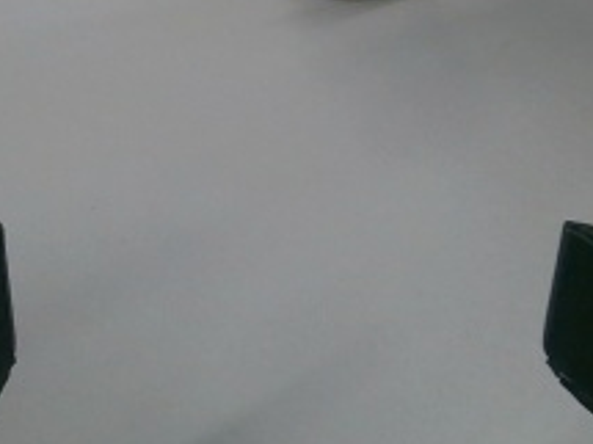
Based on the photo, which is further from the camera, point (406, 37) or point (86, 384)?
point (406, 37)

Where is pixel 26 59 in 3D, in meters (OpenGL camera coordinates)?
(-0.123, 0.074, -0.257)

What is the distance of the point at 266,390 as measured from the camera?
0.529 ft

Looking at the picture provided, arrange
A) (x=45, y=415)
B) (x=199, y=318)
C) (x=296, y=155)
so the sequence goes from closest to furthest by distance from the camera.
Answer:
1. (x=45, y=415)
2. (x=199, y=318)
3. (x=296, y=155)

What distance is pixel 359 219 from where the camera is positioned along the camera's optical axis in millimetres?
213

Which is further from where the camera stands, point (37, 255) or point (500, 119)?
point (500, 119)

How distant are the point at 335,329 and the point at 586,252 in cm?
9.9

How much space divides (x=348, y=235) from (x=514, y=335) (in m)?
0.058

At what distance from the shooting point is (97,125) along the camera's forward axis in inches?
9.07

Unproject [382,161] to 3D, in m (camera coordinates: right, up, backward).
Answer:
(0.032, 0.024, -0.238)

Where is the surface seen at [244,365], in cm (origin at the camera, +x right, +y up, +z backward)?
(-1.5, -4.0, -16.5)

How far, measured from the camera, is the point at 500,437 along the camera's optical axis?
163mm

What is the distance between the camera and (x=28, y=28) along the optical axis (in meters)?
0.275

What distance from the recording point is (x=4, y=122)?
0.732 feet

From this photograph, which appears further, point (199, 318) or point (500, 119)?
point (500, 119)

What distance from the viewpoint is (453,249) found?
209mm

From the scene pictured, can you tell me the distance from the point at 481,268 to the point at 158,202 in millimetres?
110

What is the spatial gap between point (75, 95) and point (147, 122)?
3.7 centimetres

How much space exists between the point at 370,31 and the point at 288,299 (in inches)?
7.18

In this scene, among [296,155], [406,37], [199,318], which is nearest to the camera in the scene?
[199,318]

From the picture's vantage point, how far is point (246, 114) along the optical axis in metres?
0.248

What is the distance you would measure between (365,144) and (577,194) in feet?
0.263

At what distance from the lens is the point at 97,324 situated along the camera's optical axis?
16.6cm
